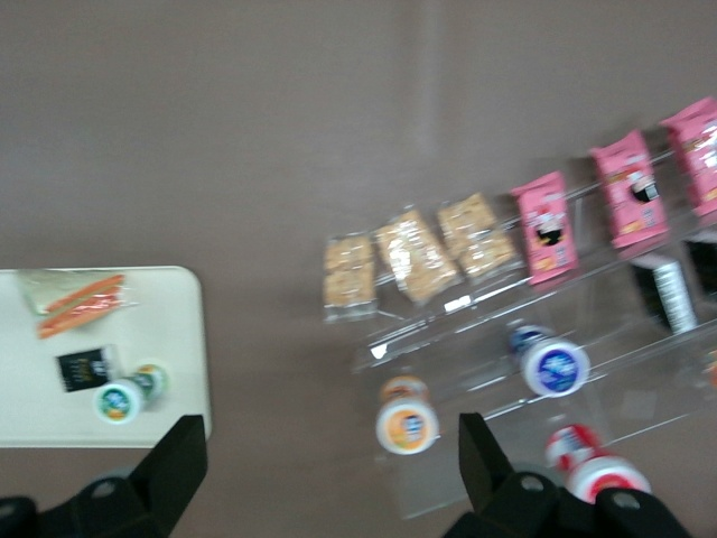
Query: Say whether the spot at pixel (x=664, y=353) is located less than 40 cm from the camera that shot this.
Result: no
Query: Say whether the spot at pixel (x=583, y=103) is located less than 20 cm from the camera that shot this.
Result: no
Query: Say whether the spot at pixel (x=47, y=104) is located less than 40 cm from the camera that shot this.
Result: no
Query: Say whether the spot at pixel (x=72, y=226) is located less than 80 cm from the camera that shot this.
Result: yes
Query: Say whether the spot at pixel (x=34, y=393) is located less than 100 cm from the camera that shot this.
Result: yes
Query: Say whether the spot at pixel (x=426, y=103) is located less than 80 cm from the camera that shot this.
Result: yes
